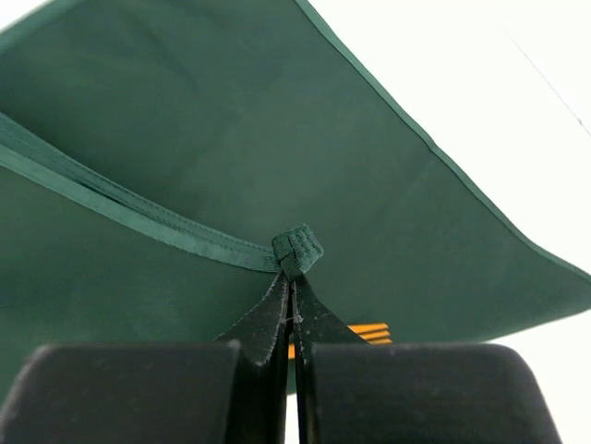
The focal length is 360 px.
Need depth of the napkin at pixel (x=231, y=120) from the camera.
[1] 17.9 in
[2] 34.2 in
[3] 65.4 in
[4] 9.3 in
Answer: 4
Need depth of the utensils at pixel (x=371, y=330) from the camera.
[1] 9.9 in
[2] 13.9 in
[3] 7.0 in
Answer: 1
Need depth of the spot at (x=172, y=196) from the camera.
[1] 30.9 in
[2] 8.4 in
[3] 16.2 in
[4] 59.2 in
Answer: 2
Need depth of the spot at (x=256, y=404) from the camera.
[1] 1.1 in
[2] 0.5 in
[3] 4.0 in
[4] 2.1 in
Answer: 4
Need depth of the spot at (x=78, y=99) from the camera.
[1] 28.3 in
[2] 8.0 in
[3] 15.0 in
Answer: 2
